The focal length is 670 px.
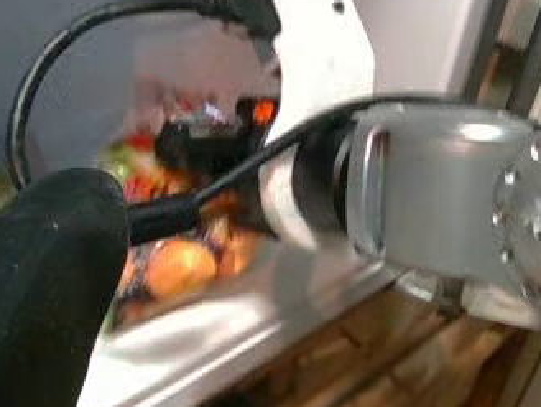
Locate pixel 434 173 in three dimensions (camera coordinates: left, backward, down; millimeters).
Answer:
(-51, -208, -9)

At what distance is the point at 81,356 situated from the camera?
86 millimetres

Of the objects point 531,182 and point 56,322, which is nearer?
point 56,322

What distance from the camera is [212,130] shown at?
0.302 m

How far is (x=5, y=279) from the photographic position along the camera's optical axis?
68mm

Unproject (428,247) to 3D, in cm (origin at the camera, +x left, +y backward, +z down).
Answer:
(-5.0, -21.6, 1.4)

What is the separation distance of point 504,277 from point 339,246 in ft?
0.240

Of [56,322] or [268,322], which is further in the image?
[268,322]

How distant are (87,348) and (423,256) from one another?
0.149 meters

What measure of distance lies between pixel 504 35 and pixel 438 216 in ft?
0.512

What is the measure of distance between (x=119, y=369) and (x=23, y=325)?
0.770ft

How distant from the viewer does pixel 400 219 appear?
0.222m

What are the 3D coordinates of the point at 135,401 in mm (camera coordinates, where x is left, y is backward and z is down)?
(56, -291, 82)

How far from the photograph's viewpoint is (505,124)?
0.201 metres

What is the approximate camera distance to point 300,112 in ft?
0.812

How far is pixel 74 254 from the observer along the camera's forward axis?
3.11 inches

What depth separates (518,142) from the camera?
0.192 m

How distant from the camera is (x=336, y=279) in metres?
0.374

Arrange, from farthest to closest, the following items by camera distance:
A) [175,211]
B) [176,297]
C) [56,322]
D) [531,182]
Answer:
[176,297] > [175,211] > [531,182] > [56,322]

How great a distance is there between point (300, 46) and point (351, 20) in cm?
3.4

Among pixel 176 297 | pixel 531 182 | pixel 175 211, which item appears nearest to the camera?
pixel 531 182

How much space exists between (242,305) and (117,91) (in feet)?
0.622
